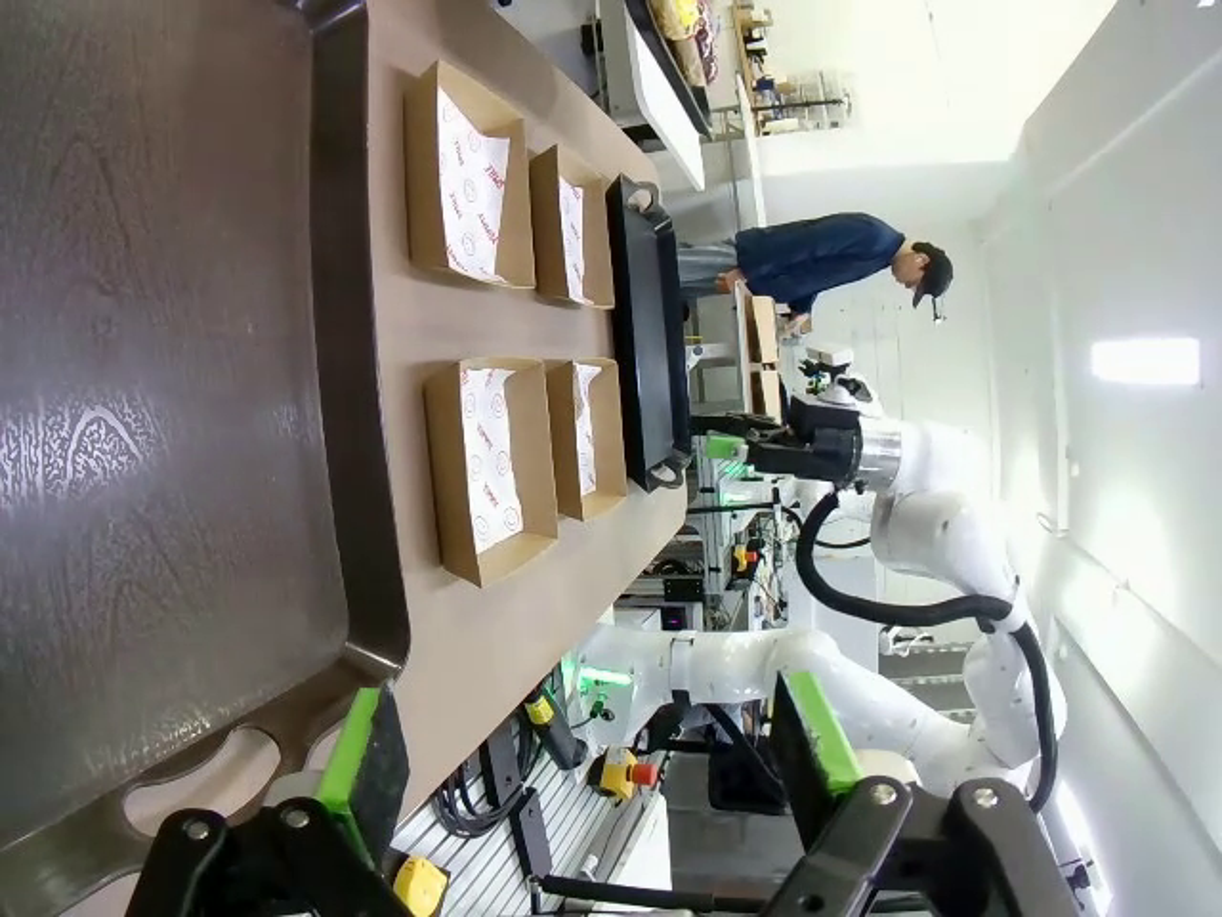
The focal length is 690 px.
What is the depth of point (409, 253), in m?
0.41
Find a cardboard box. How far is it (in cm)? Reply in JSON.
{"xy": [455, 501], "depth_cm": 42.8}
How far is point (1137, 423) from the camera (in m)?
2.55
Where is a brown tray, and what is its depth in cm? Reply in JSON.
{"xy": [201, 577], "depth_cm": 24.7}
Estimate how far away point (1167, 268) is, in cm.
216.3
